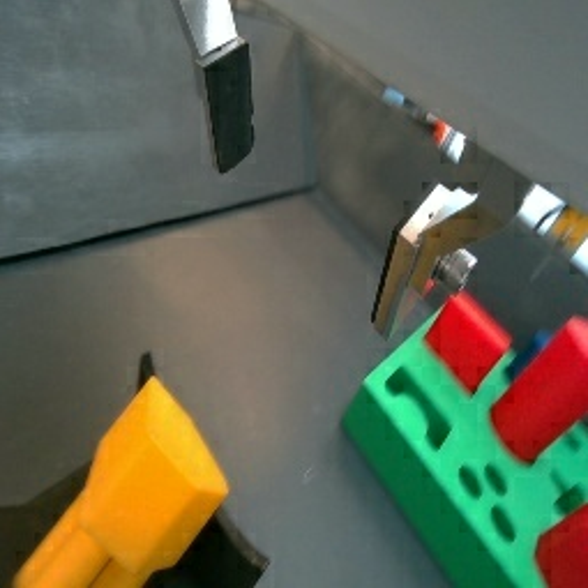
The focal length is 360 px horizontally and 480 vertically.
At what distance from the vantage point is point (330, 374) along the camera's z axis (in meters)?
0.387

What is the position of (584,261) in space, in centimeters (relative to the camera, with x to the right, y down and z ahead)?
(35.7, -3.0, 44.6)

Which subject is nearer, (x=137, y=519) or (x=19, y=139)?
(x=137, y=519)

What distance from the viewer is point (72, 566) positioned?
0.153 metres

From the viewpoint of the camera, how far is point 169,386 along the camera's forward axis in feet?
1.004

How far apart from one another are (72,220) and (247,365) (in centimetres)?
20.1

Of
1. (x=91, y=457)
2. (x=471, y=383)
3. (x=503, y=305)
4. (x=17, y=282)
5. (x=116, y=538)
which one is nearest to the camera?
(x=116, y=538)

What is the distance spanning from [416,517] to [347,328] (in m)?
0.177

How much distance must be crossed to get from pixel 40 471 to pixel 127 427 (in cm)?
11.0

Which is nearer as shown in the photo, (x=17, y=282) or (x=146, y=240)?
(x=17, y=282)

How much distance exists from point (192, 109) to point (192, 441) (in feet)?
1.158

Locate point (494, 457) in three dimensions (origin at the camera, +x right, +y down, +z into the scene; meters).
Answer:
(0.185, 0.114, 0.334)

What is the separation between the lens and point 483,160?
0.084 metres

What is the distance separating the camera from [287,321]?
0.408m

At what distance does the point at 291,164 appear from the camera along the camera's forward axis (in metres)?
0.579

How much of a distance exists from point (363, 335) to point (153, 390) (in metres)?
0.299

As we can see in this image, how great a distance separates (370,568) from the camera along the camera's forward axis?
283 millimetres

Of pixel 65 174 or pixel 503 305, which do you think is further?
pixel 503 305

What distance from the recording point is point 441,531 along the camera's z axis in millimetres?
300

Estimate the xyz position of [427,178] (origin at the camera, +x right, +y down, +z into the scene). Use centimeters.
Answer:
(19.4, -12.5, 52.3)

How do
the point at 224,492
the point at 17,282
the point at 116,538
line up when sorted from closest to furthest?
the point at 116,538 < the point at 224,492 < the point at 17,282

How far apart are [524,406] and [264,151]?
0.405 m

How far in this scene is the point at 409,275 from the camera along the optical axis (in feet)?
0.368
